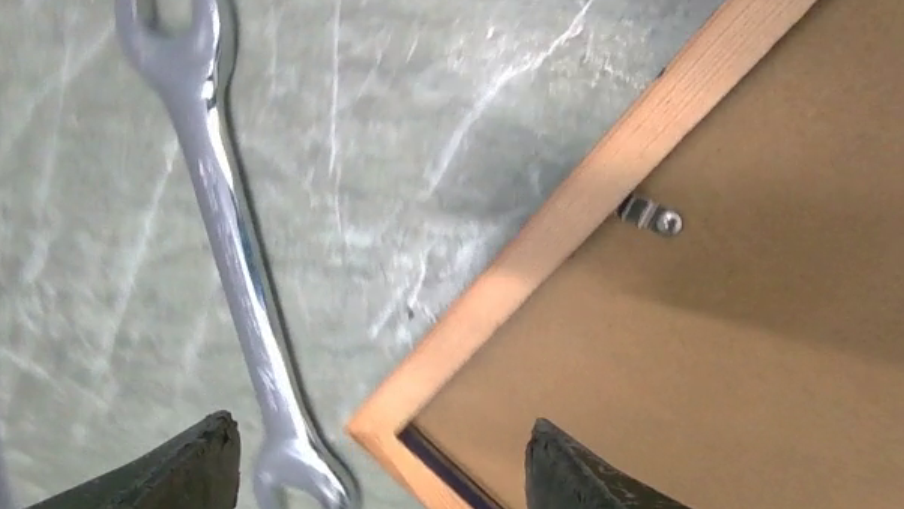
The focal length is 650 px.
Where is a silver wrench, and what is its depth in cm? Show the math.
Location: (232, 259)
Opposite edges: (179, 30), (299, 489)
Size in pixels = sqrt((299 - 179)**2 + (489 - 30)**2) = 474 px
Real size ~ 17.7 cm
Distance from the camera = focal length * real size / size in pixels = 650 * 17.7 / 474 = 24.3 cm
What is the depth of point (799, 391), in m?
0.181
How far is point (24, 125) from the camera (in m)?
0.261
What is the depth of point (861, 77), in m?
0.147
